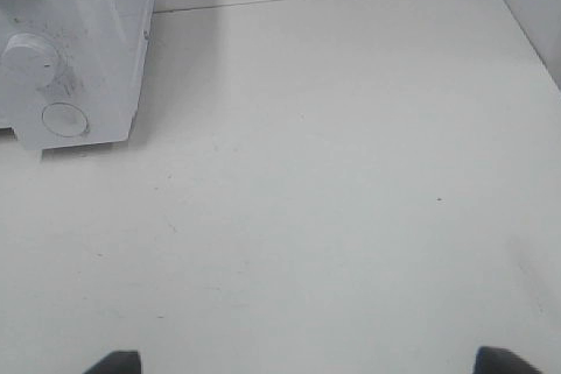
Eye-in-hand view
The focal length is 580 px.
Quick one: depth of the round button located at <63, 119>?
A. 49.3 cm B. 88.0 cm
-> A
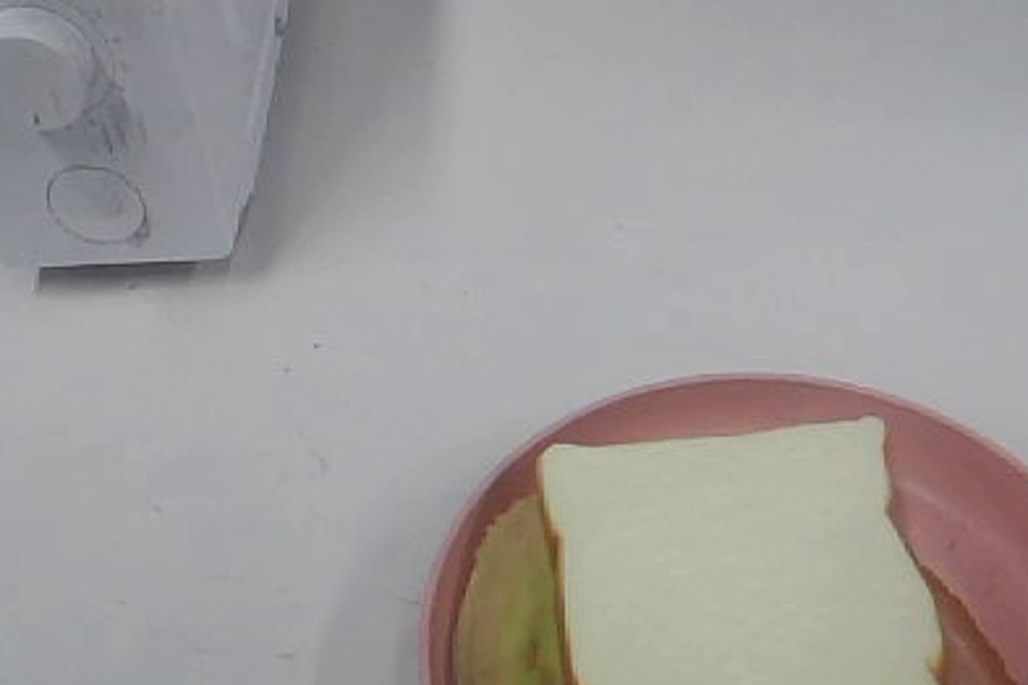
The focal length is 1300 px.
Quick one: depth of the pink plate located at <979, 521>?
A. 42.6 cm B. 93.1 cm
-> A
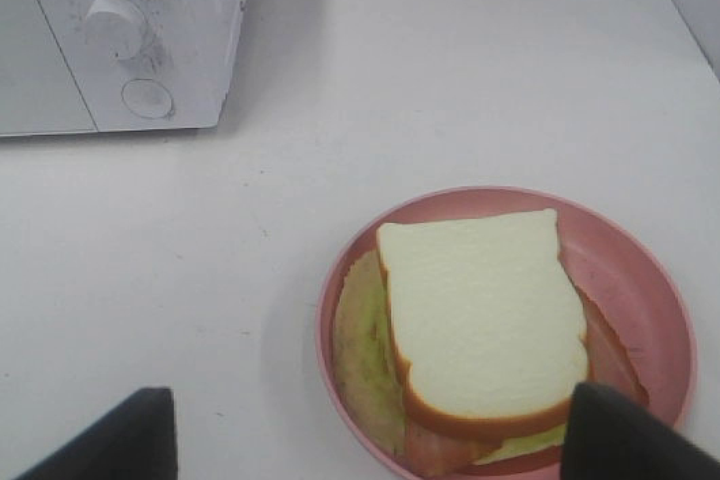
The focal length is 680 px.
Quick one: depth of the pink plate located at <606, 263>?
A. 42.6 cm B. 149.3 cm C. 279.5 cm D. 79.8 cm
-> A
